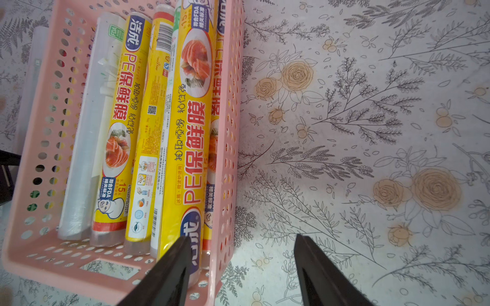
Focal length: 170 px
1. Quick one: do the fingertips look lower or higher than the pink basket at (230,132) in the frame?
In the frame, the fingertips appear lower than the pink basket at (230,132).
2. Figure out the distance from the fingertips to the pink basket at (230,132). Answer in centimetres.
Distance from the claw tips to the pink basket at (230,132) is estimated at 10.4 centimetres.
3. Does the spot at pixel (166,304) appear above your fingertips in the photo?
No.
